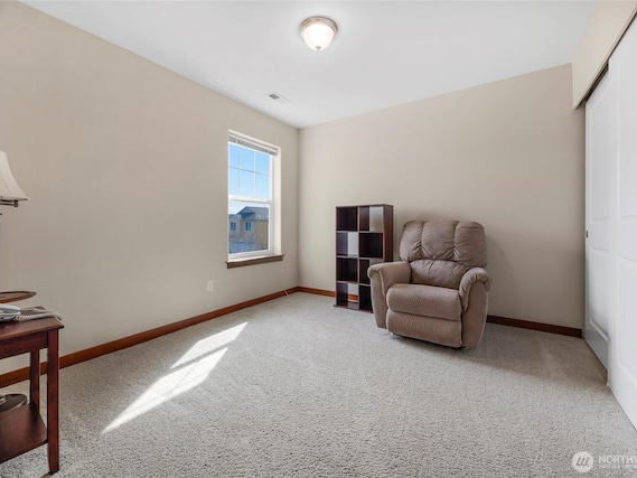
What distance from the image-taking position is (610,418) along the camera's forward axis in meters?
1.56

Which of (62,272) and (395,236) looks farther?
(395,236)

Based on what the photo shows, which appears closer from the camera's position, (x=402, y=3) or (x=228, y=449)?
(x=228, y=449)

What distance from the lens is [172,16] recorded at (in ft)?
6.86

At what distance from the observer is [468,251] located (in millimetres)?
2814

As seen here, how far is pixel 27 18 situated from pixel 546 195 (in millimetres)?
4426

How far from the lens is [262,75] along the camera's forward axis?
2.93 metres

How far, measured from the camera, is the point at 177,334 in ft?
9.12

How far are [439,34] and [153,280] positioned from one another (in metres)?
3.21

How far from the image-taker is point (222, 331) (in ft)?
9.30

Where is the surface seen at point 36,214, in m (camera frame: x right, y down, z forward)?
(-1.95, -0.17, 2.00)

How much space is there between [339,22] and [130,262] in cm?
257

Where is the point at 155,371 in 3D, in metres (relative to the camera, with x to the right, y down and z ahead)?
(-1.17, 0.94, 2.07)

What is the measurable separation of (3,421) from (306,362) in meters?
1.62

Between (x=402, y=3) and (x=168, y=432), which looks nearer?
(x=168, y=432)

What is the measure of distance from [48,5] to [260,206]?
2.58m

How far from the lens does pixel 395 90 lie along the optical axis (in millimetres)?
3236

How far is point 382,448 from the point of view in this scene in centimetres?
136

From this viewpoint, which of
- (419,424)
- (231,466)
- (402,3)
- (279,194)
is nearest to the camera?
(231,466)

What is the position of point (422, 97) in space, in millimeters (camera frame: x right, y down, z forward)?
(1226, -1664, 3444)

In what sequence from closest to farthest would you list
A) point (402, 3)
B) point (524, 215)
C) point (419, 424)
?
point (419, 424) → point (402, 3) → point (524, 215)

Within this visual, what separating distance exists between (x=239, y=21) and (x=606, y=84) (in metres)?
2.70

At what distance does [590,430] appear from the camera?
4.84ft
